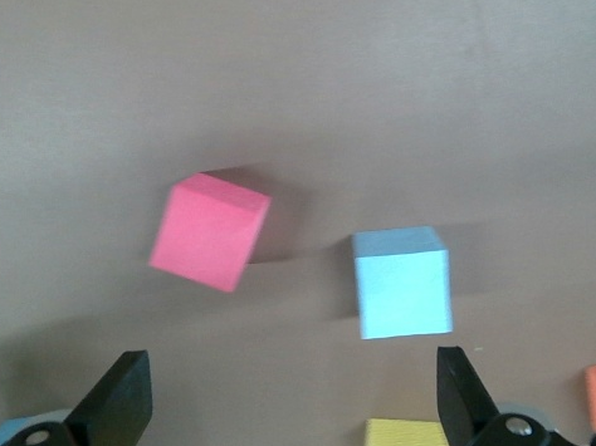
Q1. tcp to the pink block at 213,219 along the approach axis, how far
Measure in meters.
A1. 0.164 meters.

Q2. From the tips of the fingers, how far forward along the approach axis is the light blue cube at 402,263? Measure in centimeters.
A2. 16.2 centimeters.

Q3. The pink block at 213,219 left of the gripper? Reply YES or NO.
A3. YES.

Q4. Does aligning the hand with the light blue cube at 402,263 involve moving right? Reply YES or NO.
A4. YES.

